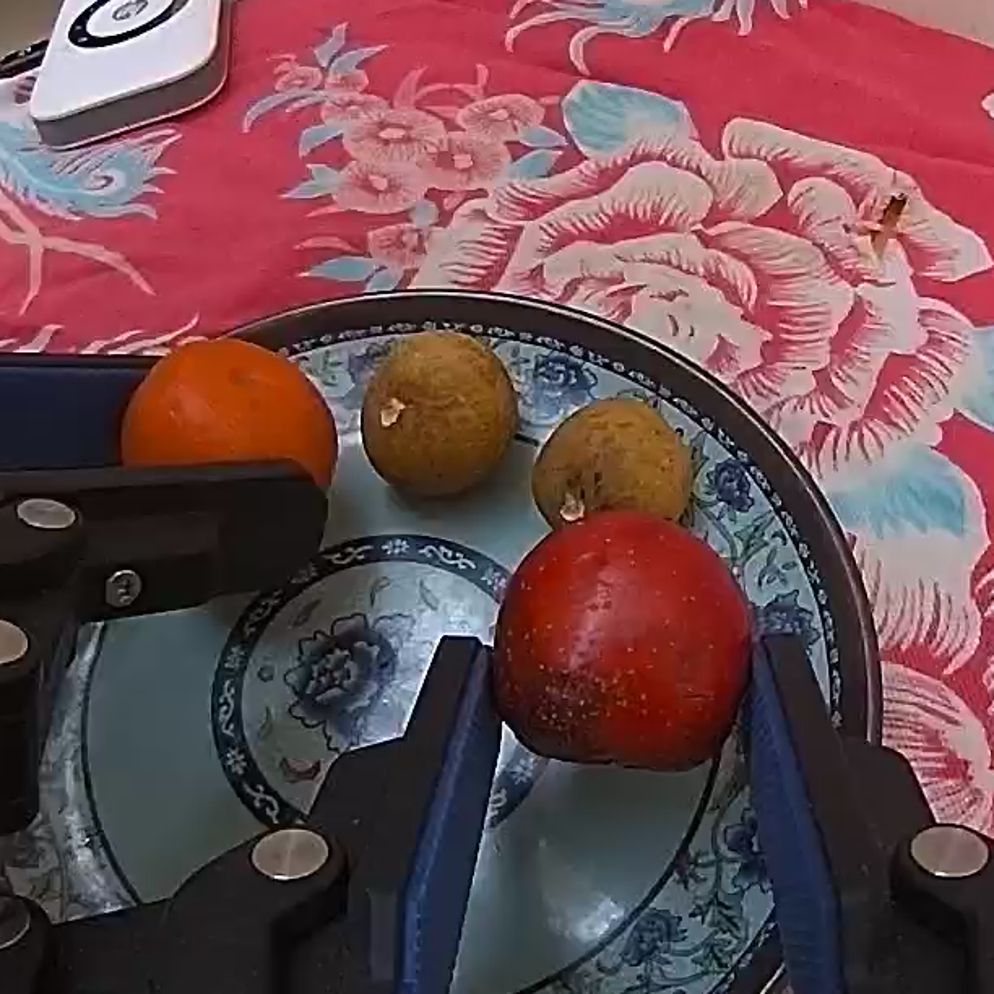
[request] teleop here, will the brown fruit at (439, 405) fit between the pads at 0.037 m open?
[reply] Yes.
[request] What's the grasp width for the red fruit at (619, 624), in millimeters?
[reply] 29 mm.
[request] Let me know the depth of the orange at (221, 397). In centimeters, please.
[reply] 14.2 cm.
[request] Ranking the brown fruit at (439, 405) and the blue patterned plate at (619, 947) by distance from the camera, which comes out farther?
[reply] The brown fruit.
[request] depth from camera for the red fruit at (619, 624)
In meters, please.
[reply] 0.109 m.
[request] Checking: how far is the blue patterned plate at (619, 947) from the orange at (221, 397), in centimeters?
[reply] 9.8 cm.
